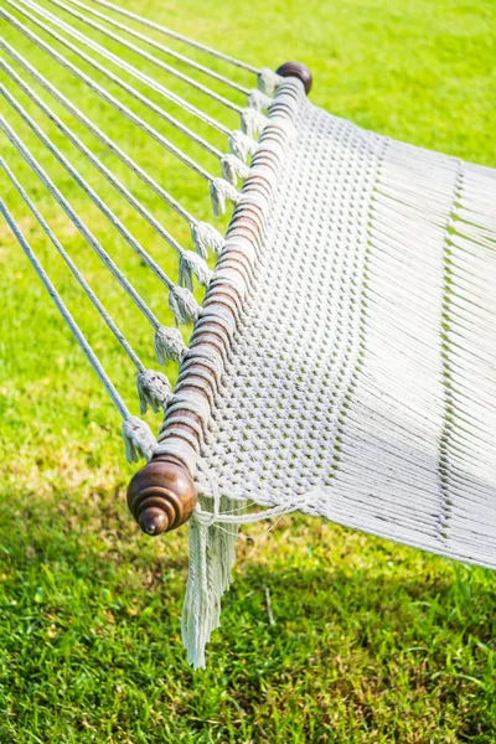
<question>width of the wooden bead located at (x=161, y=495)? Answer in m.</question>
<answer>approx. 0.09 metres</answer>
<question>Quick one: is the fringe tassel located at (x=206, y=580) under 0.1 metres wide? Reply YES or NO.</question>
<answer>YES</answer>
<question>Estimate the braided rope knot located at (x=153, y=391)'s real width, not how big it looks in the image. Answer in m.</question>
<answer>approx. 0.05 metres</answer>
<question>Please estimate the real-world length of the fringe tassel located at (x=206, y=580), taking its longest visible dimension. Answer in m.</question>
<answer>approx. 0.25 metres</answer>
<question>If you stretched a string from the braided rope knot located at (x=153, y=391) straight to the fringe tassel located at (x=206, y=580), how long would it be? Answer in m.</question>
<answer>approx. 0.29 metres</answer>
